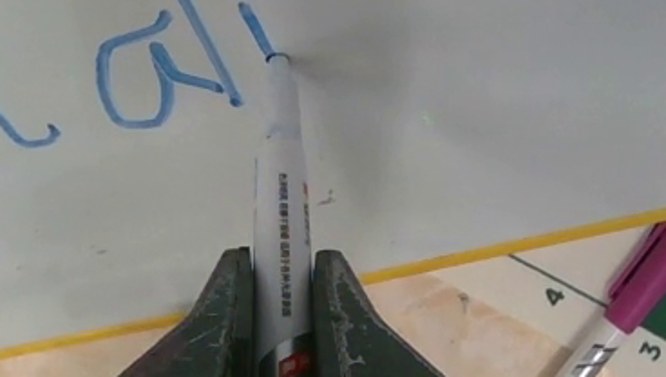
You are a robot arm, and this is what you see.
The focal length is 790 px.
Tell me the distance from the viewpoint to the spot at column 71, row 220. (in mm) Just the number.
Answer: 219
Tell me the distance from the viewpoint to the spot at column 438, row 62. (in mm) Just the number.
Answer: 177
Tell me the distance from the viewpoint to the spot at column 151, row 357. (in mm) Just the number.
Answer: 88
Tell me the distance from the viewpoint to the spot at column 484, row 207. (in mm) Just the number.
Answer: 227
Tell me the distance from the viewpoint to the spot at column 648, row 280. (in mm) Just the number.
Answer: 258
